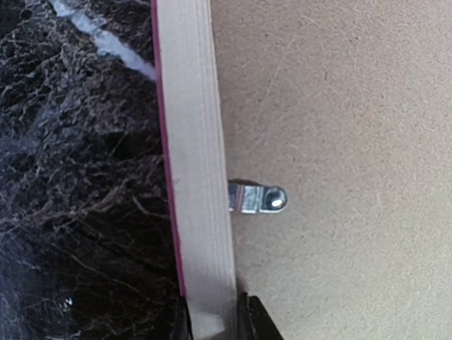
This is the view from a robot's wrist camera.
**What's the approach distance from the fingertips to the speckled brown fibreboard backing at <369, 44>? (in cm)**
~6 centimeters.

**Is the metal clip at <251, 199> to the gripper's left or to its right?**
Right.

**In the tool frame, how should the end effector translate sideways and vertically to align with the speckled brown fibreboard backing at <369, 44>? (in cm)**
Right: 6 centimeters / up: 7 centimeters.

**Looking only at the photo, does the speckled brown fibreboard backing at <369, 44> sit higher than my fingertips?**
Yes.

